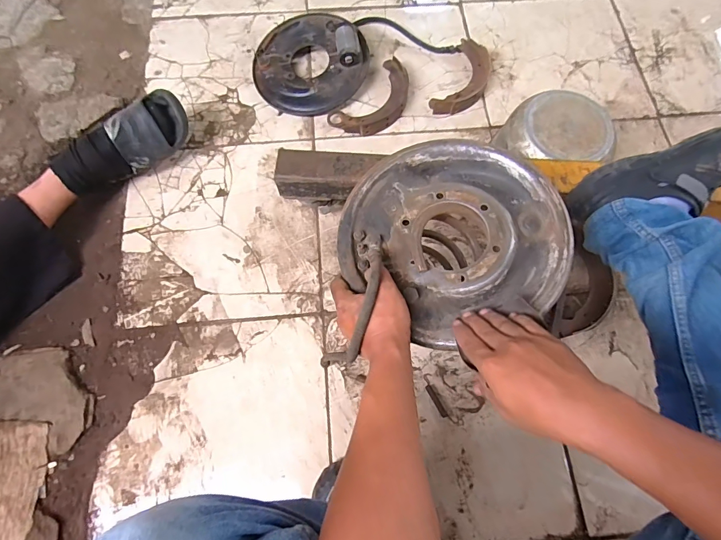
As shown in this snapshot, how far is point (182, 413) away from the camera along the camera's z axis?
2.248ft

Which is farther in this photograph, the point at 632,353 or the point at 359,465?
the point at 632,353

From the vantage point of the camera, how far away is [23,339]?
718mm

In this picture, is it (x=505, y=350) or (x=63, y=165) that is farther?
(x=63, y=165)

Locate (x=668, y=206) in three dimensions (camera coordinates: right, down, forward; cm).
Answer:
(40.9, -8.5, 51.7)

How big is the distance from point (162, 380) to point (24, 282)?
31.2cm

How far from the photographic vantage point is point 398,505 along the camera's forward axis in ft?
0.863

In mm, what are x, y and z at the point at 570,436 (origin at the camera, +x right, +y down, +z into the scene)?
(156, 124, 289)

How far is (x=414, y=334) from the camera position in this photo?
430mm

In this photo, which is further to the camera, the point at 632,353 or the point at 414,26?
the point at 414,26

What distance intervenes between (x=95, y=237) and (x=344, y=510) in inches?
30.71

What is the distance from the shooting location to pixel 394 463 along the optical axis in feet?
0.939

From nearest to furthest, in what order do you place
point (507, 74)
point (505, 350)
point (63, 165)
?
point (505, 350) < point (63, 165) < point (507, 74)

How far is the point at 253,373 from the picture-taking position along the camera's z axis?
70.8 cm

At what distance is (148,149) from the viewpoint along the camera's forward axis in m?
0.772

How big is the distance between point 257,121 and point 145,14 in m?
0.443

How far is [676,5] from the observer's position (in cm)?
99.5

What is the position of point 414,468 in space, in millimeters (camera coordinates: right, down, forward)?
(41, 152, 296)

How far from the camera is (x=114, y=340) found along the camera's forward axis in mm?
730

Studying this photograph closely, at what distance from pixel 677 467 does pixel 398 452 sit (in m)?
0.188

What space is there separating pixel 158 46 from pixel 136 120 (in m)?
0.337

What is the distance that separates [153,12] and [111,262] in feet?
2.181

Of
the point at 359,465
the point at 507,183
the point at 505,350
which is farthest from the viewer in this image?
the point at 507,183
